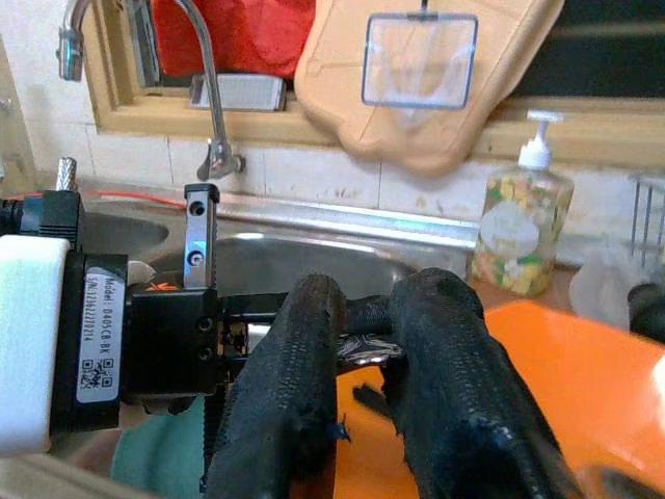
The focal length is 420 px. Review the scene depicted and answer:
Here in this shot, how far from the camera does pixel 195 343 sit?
13.0cm

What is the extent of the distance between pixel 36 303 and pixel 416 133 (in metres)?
0.521

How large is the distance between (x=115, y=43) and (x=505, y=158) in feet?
2.247

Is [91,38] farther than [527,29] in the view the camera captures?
Yes

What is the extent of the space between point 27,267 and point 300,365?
6.9cm

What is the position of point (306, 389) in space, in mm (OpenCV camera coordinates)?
(-4, 22, 62)

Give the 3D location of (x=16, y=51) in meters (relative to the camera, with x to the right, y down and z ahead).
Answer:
(-0.591, -0.364, 0.783)

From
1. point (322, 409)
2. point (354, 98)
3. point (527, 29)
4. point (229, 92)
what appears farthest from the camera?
point (229, 92)

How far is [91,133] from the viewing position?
78.5 cm

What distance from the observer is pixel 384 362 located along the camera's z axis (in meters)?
0.106

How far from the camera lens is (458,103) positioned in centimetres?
49.2

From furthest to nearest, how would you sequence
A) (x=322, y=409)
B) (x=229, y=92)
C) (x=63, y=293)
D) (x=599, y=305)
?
(x=229, y=92) → (x=599, y=305) → (x=63, y=293) → (x=322, y=409)

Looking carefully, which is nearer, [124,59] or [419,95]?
[419,95]

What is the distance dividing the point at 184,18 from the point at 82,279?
2.106ft

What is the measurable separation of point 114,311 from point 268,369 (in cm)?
5.8

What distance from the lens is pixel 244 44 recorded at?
644 millimetres

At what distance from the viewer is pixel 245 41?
642 mm

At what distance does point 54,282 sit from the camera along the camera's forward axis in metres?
0.093

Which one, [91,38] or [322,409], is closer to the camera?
[322,409]

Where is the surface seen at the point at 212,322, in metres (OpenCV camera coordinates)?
(-0.039, 0.025, 0.136)

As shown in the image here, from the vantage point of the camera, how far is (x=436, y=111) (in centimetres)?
53.7

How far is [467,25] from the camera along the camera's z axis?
1.563 ft

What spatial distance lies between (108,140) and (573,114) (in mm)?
770
